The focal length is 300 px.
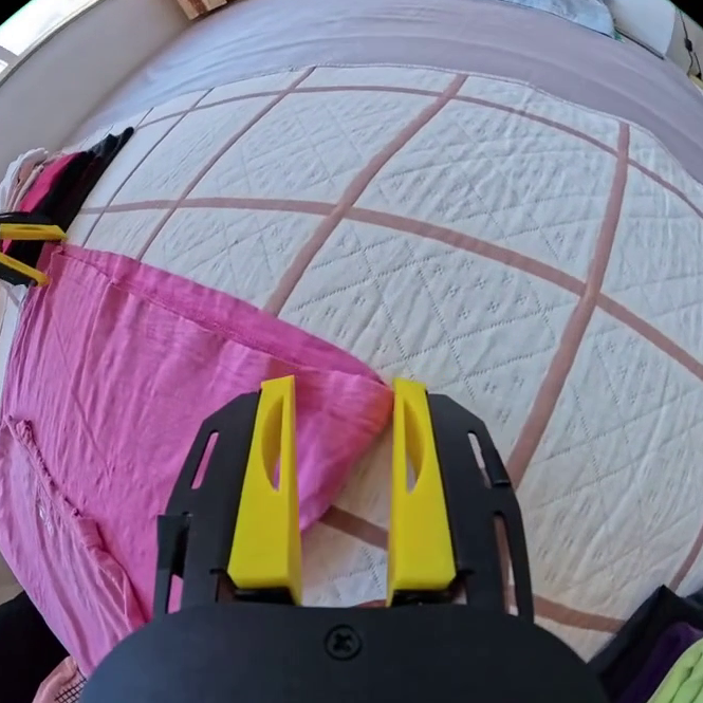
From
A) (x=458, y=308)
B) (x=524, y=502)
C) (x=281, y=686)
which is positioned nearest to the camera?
(x=281, y=686)

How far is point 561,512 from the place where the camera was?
12.6 centimetres

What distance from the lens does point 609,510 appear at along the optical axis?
0.118m

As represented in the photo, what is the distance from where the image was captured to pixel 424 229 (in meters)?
0.193

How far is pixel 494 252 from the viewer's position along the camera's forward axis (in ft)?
0.587

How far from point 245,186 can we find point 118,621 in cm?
42.4

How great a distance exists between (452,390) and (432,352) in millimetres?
25

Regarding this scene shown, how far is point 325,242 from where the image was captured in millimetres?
205

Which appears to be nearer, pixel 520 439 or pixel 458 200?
pixel 520 439

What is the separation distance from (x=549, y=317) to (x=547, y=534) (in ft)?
0.422

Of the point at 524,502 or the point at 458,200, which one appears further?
the point at 458,200

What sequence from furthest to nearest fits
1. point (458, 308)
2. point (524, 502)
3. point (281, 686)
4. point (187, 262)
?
point (187, 262) > point (458, 308) > point (524, 502) > point (281, 686)

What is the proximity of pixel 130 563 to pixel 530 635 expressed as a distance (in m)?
0.295

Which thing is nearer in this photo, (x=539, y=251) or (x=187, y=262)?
(x=539, y=251)

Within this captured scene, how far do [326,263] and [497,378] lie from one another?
0.427 feet

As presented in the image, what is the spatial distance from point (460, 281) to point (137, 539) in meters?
0.312

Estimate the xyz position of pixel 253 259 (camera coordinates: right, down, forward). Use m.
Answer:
(-0.072, -0.071, 0.214)

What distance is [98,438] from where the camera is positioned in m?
0.208

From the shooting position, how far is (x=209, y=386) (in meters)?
0.192

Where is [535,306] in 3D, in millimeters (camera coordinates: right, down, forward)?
(112, -33, 164)

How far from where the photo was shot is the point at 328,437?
0.530ft

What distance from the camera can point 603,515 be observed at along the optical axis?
11.9 cm

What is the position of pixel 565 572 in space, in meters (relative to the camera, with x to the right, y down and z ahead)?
(0.130, 0.121, 0.113)
